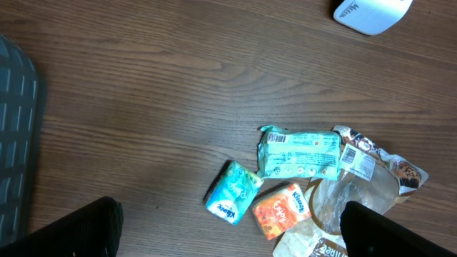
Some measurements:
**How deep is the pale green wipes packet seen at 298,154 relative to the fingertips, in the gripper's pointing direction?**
21.1 centimeters

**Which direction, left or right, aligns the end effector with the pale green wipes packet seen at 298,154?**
right

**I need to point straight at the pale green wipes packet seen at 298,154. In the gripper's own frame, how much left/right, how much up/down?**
right by 9.9 centimeters, down by 10.6 centimeters

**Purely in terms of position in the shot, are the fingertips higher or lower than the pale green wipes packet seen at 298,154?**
lower

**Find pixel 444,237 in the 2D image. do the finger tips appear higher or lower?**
higher

